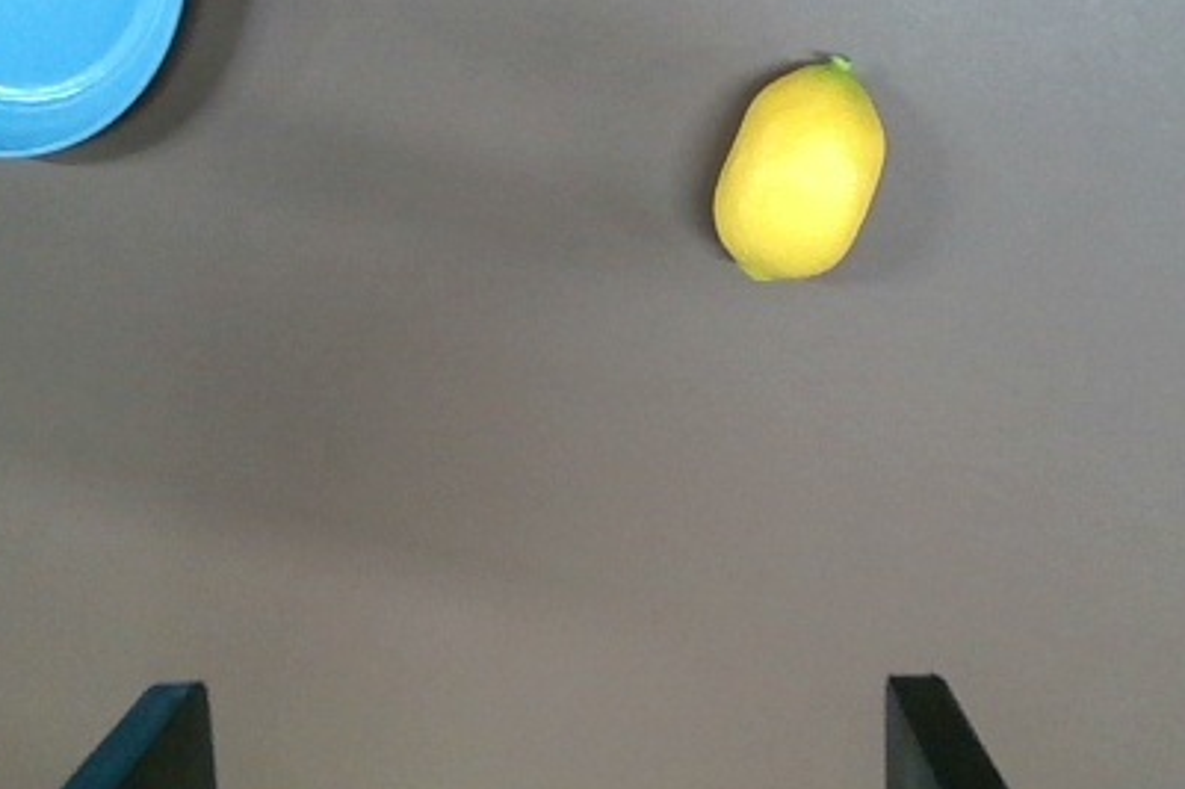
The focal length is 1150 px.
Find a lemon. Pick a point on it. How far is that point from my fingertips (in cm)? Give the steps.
Where the fingertips would meet: pixel (552, 693), depth ≈ 16.4 cm
Lemon: pixel (802, 169), depth ≈ 42.7 cm
Forward = object depth - fingertip depth = 42.7 - 16.4 = 26.3 cm
Right of the fingertips ≈ 7.6 cm
Down from the fingertips ≈ -10.0 cm
Total distance = √(forward² + right² + down²) = √(26.3² + 7.6² + (-10.0)²) = 29.1 cm
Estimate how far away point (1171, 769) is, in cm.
54.5
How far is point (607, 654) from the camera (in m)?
0.568
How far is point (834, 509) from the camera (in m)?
0.528
